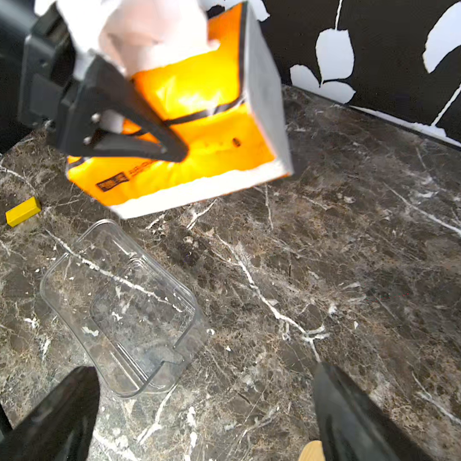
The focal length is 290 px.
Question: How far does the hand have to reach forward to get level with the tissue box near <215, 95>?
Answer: Estimated 112 millimetres.

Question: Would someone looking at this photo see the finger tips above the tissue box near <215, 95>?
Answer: No.

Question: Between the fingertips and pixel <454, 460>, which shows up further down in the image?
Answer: Pixel <454, 460> is further down in the image.

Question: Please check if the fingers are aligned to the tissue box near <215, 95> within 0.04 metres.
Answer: no

